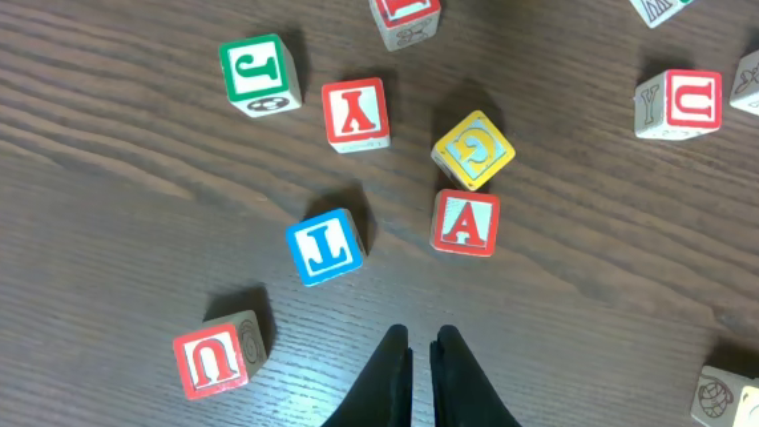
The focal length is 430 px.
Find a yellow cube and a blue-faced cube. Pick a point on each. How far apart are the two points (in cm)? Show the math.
Yellow cube: pixel (473, 150), depth: about 21.4 cm
Blue-faced cube: pixel (323, 238), depth: about 20.9 cm
Offset across the image: about 8.5 cm
Depth offset = 21.4 - 20.9 = 0.5 cm
Straight-line distance = sqrt(offset across the image^2 + depth offset^2) = sqrt(8.5^2 + 0.5^2) = 8.5 cm
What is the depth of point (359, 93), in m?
0.21
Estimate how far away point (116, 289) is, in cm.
23.3
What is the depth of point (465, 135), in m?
0.21
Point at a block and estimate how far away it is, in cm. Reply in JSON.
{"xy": [406, 5], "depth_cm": 21.6}
